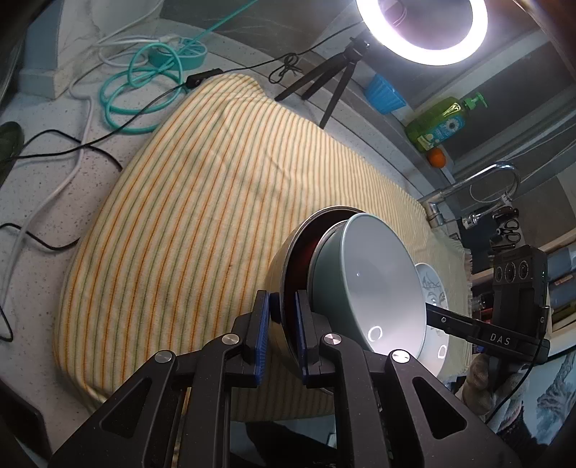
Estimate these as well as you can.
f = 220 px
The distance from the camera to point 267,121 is 28.1 centimetres.
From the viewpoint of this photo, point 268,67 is 37.4 centimetres away.
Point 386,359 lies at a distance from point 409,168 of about 64.8 centimetres.
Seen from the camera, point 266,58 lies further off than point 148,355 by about 22.9 centimetres.
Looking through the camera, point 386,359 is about 7.2 centimetres away.
